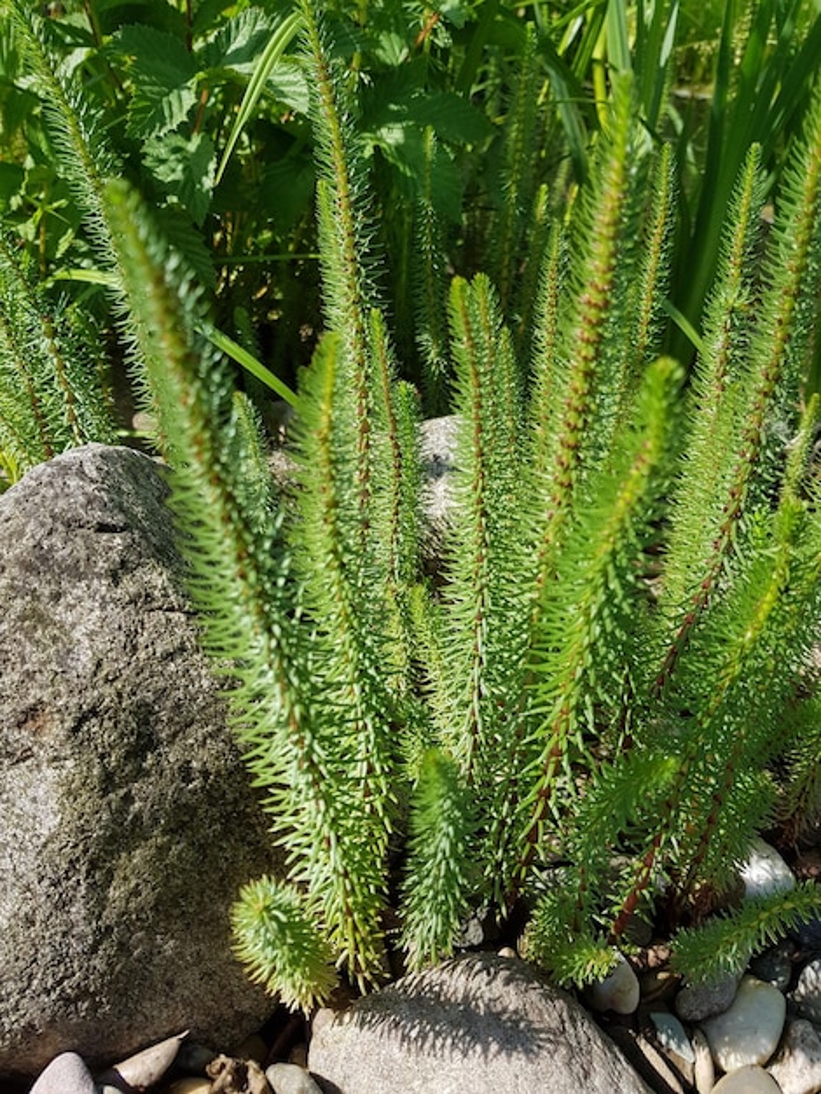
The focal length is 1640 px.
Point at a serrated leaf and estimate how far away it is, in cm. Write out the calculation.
Position in the image: (425, 110)
Edges: (371, 98), (491, 128)
Size in the image = sqrt((491 - 371)^2 + (128 - 98)^2) = 124 px
True size: about 5.0 cm
Distance = focal length * true size / size in the image = 1640 * 5.0 / 124 = 66.1 cm
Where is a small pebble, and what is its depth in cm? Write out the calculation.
Position in the image: (746, 1026)
Edges: (718, 1066), (774, 988)
Size in the image = sqrt((774 - 718)^2 + (1066 - 988)^2) = 96 px
True size: about 3.2 cm
Distance = focal length * true size / size in the image = 1640 * 3.2 / 96 = 54.7 cm
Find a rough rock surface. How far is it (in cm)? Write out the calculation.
Position in the image: (469, 1035)
Edges: (315, 1035), (619, 1052)
Size in the image = sqrt((619 - 315)^2 + (1052 - 1035)^2) = 304 px
True size: about 9.1 cm
Distance = focal length * true size / size in the image = 1640 * 9.1 / 304 = 49.1 cm
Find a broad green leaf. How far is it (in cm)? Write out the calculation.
Position in the image: (156, 79)
Edges: (147, 27), (166, 131)
Size in the image = sqrt((166 - 147)^2 + (131 - 27)^2) = 106 px
True size: about 4.1 cm
Distance = focal length * true size / size in the image = 1640 * 4.1 / 106 = 63.4 cm
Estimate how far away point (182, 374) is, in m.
0.38
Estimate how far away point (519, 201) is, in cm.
72.4
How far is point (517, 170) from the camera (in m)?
0.72
